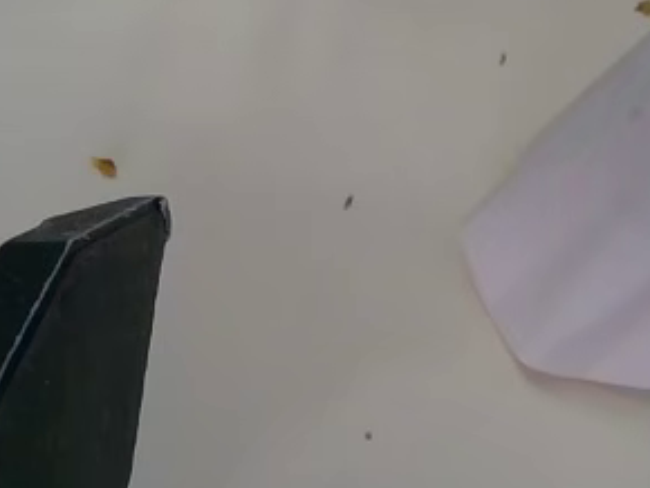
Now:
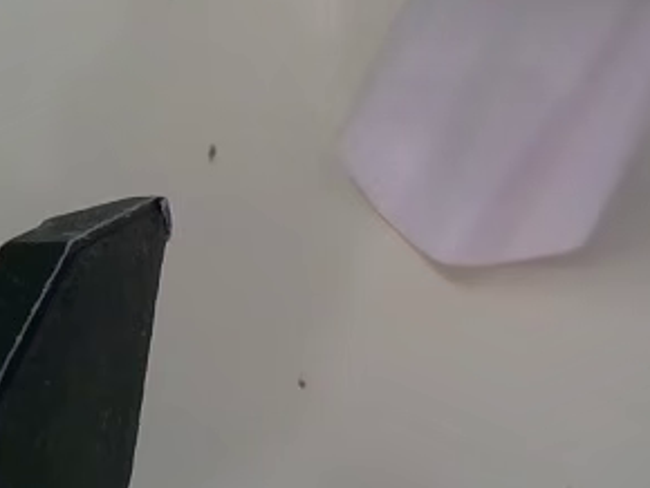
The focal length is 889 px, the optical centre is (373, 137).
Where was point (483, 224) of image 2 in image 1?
[571, 344]
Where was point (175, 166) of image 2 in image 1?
[308, 209]
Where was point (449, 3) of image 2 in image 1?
[591, 146]
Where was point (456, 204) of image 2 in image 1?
[551, 319]
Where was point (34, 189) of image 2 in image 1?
[190, 194]
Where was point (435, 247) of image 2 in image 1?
[523, 349]
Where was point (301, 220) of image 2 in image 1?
[409, 286]
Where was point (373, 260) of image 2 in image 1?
[463, 341]
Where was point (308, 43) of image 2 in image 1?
[461, 122]
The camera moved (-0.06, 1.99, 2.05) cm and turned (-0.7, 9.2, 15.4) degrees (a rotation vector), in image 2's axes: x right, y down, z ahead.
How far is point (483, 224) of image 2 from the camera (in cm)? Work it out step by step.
Same point in image 1: (571, 344)
Lens distortion: small
Without the rotation = (571, 344) rotated by (0.7, -9.2, -15.4) degrees = (471, 288)
Parallax in y = 288 - 224 = 64 px
Pixels from centre = 288 - 137 = 151 px
Depth = (focal length × move down - pixels from centre × move ahead) / parallax = (889 × 1.99 - 151 × 2.05) / 64 = (1769.11 - 309.55) / 64 = 1459.56 / 64 = 22.8 cm
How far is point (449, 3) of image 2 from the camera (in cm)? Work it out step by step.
Same point in image 1: (591, 146)
Lens distortion: small
Without the rotation = (591, 146) rotated by (0.7, -9.2, -15.4) degrees = (439, 97)
Parallax in y = 97 - 3 = 94 px
Pixels from centre = 97 - 137 = -40 px
Depth = (focal length × move down - pixels from centre × move ahead) / parallax = (889 × 1.99 - (-40) × 2.05) / 94 = (1769.11 - (-82)) / 94 = 1851.11 / 94 = 19.7 cm
